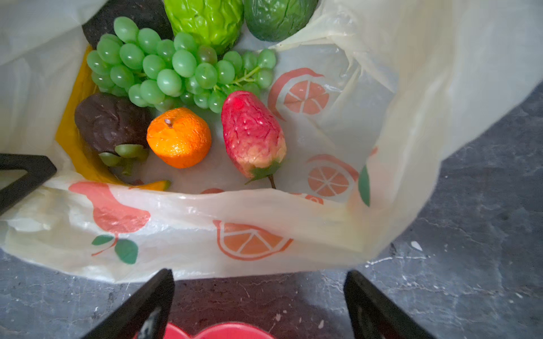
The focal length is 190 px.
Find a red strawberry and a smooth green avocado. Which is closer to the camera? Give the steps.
Red strawberry: pixel (252, 132), depth ≈ 14.8 cm
Smooth green avocado: pixel (276, 17), depth ≈ 17.0 cm
Depths: 14.8 < 17.0
Closer: red strawberry
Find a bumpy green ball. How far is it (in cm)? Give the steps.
Position in the image: (205, 20)
Edge pixels: (172, 27), (241, 27)
Apparent size = 241 − 172 = 69 px
Physical size ≈ 6.3 cm
Depth = focal length × physical size ÷ apparent size = 190 × 6.3 ÷ 69 = 17.3 cm
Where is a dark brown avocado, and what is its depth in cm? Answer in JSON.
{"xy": [108, 123], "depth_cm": 16.5}
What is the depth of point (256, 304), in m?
0.172
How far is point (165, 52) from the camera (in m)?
0.157
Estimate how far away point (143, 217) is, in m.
0.156
